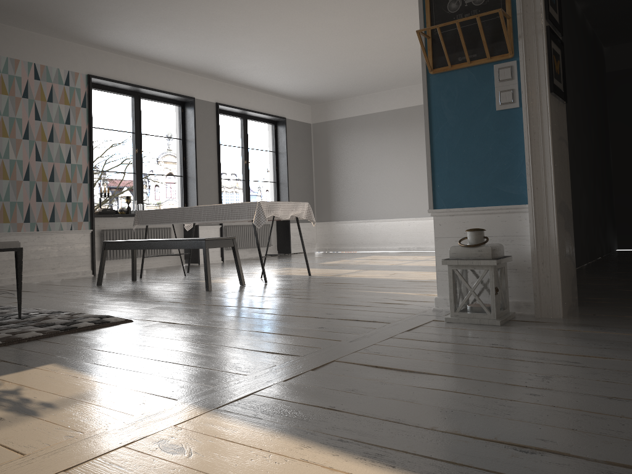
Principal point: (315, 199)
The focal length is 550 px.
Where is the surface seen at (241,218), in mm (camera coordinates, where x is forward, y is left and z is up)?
(5342, 734, -181)

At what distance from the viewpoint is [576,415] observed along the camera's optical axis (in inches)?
56.8

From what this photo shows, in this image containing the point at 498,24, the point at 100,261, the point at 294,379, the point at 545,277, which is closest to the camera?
the point at 294,379

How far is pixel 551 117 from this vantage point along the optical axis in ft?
9.42

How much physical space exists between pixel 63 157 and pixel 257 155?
5013cm

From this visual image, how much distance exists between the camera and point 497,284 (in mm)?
2747

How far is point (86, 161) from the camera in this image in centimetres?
706

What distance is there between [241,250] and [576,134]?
587 cm

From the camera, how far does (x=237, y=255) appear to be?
200 inches

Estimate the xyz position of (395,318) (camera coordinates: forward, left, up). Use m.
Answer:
(3.01, -0.44, -0.65)

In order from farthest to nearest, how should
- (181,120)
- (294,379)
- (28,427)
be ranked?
(181,120), (294,379), (28,427)

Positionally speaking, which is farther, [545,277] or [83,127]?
[83,127]

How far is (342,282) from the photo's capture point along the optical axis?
4945mm

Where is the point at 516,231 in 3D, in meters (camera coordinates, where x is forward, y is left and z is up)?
(2.97, -1.09, -0.17)

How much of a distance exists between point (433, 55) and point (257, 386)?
225cm

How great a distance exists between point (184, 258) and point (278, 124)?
3342 mm

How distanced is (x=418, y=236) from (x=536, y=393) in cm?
825

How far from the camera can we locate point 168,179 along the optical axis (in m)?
47.0

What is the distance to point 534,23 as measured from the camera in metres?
2.91

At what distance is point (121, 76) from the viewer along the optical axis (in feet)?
24.9

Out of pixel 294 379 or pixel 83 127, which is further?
pixel 83 127

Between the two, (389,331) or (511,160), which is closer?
(389,331)

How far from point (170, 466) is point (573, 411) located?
3.43 feet
